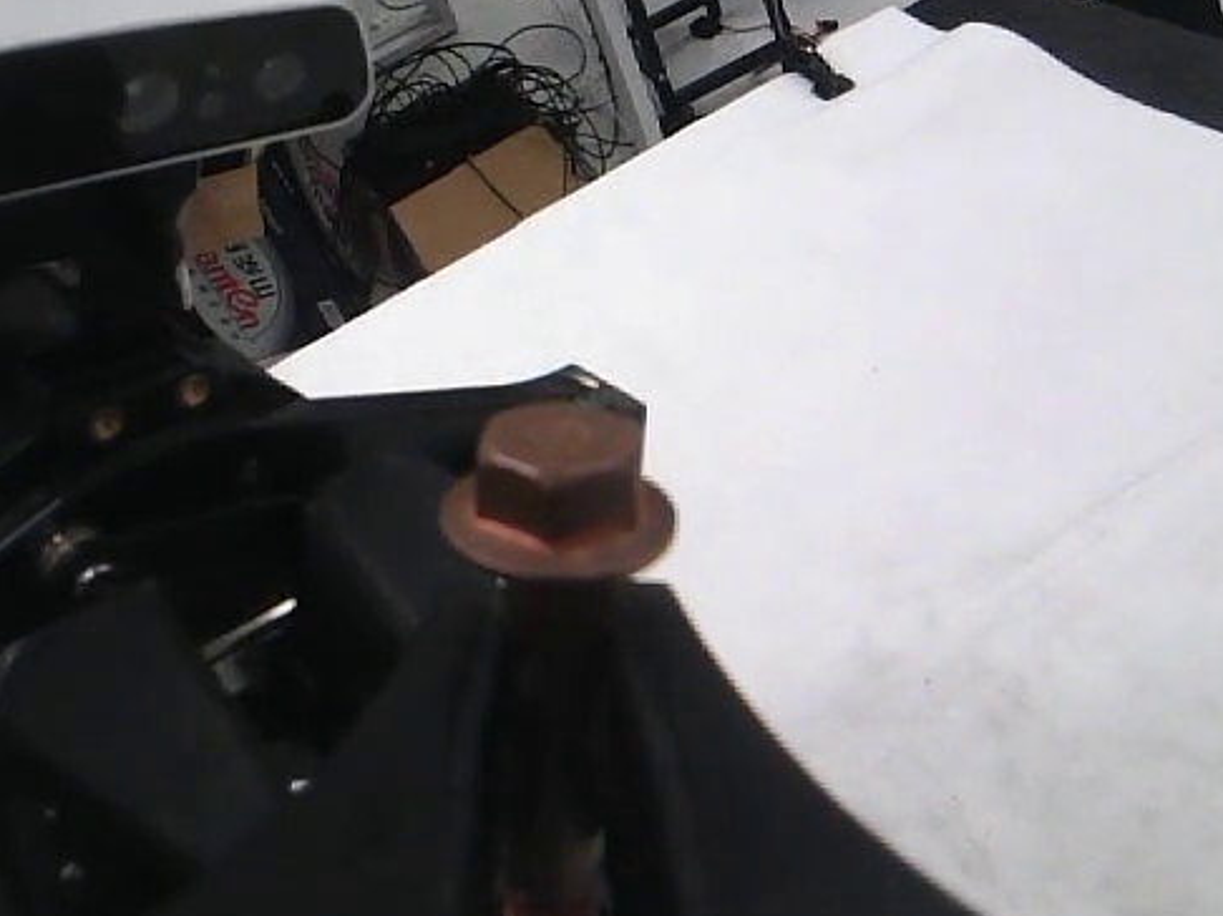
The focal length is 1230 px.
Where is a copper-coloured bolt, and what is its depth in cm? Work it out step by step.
Location: (554, 502)
Endpoints: (558, 403), (558, 580)
Size in the image = 580 - 403 = 177 px
Actual size ≈ 1.5 cm
Distance from the camera = focal length × actual size / size in the image = 1230 × 1.5 / 177 = 10.4 cm
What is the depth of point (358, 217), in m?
2.10
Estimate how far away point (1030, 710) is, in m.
0.42
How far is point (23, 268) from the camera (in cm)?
19.2
